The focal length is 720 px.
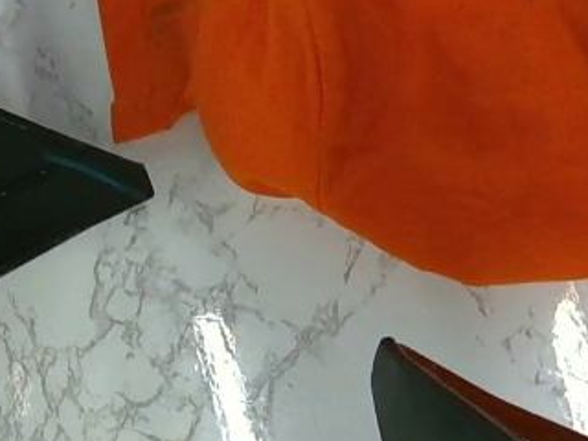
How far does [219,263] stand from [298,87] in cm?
9.2

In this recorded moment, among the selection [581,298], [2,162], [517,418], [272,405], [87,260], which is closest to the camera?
[517,418]

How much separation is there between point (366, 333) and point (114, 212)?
0.111m

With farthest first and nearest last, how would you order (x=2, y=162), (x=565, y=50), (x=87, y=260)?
(x=87, y=260) > (x=565, y=50) > (x=2, y=162)

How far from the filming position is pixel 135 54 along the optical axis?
1.027ft

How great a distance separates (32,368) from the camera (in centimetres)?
32.9

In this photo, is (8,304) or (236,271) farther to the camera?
(8,304)

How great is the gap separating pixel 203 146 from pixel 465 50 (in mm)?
114

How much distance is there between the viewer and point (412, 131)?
0.827 feet

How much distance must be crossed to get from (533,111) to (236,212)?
0.120m

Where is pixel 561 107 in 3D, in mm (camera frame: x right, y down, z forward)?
(85, -36, 250)

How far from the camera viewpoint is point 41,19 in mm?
333

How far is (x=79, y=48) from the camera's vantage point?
32.8cm

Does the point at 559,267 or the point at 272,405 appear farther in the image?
the point at 272,405

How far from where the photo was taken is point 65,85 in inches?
12.96

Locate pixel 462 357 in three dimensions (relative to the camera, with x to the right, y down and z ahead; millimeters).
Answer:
(62, 52, 282)

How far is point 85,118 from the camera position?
326 mm

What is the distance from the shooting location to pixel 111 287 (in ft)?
1.049

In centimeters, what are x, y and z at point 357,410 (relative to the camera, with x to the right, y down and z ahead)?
(2.5, 7.6, 29.1)

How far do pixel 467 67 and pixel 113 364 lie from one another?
193 millimetres

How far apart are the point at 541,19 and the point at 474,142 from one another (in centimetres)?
4.4

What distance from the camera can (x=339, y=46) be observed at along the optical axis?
0.250 metres

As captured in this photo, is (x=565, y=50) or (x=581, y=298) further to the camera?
(x=581, y=298)
